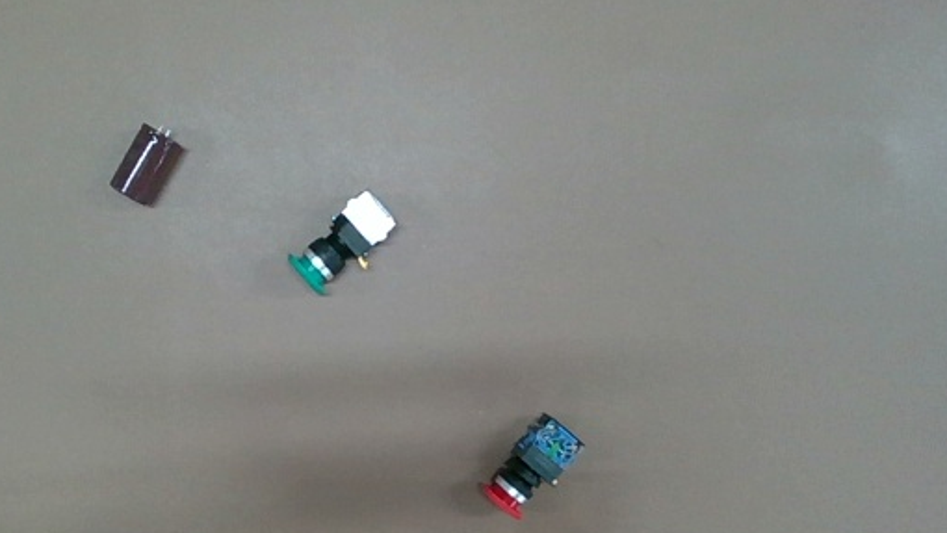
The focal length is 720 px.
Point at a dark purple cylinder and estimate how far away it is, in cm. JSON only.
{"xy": [153, 155], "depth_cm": 50.7}
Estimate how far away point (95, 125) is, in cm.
52.7
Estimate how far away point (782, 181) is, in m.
0.541
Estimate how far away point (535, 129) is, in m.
0.532
